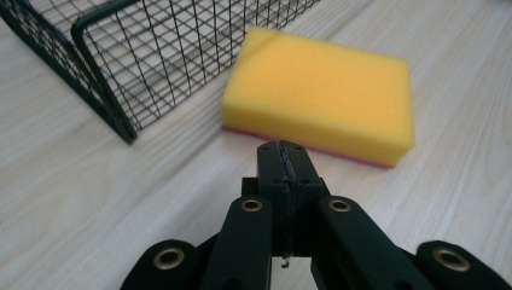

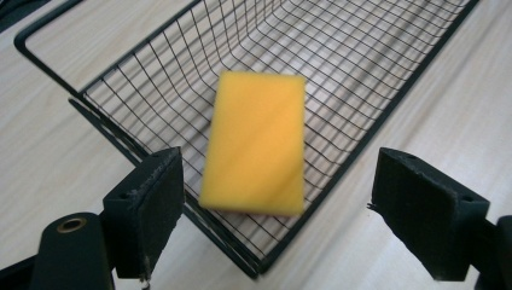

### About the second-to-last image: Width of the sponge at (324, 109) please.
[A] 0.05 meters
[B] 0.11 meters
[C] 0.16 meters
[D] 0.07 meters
D

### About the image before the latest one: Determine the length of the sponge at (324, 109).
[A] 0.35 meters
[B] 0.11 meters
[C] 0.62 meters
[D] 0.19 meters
B

